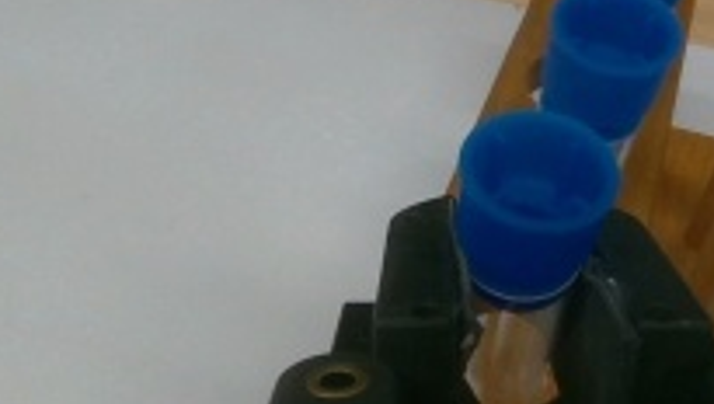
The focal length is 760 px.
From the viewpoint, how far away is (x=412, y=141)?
0.26 metres

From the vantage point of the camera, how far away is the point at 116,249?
0.774 feet

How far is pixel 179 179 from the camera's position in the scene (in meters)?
0.25

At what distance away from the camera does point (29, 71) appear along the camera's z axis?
0.970 ft

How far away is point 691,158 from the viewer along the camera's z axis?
8.84 inches

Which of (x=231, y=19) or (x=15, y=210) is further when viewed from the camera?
(x=231, y=19)

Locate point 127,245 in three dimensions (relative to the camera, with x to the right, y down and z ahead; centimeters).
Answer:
(-6.9, 1.3, 23.7)

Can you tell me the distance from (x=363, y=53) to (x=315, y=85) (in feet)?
0.08

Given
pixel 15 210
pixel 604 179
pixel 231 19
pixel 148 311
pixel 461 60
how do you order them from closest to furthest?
pixel 604 179 < pixel 148 311 < pixel 15 210 < pixel 461 60 < pixel 231 19

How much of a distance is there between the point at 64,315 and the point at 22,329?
1.1 centimetres

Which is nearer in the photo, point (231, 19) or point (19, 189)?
point (19, 189)

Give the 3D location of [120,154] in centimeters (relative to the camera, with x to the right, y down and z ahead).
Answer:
(-7.8, -1.6, 26.3)

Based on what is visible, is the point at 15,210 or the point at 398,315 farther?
the point at 15,210

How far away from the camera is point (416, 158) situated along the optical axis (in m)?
0.25

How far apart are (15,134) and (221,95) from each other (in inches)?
2.76

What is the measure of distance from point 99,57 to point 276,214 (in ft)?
0.36

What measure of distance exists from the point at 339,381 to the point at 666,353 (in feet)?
0.10

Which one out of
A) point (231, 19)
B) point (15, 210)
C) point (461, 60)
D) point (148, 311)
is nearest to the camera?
point (148, 311)

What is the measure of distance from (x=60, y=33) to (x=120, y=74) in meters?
0.04

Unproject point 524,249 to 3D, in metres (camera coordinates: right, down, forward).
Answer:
(0.015, 0.004, 0.067)

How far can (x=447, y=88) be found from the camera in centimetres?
27.6

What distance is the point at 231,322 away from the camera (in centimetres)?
21.6

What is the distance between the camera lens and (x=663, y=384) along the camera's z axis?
0.227 ft
